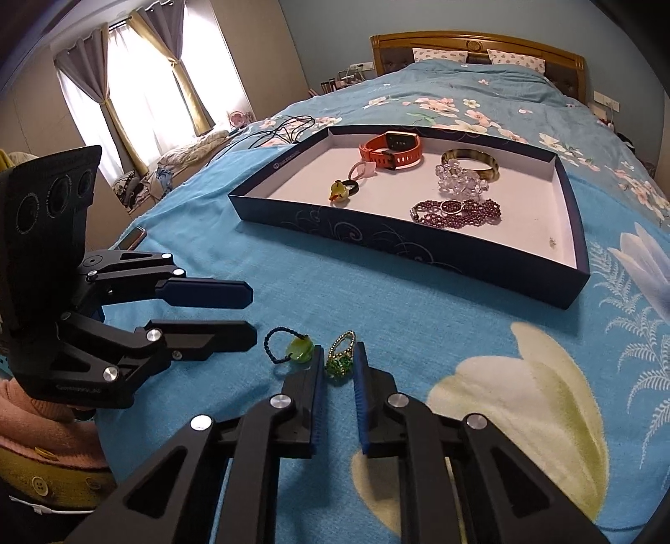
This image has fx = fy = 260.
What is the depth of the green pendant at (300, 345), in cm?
13.5
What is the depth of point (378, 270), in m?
0.162
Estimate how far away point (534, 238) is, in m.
0.145
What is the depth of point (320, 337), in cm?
14.2
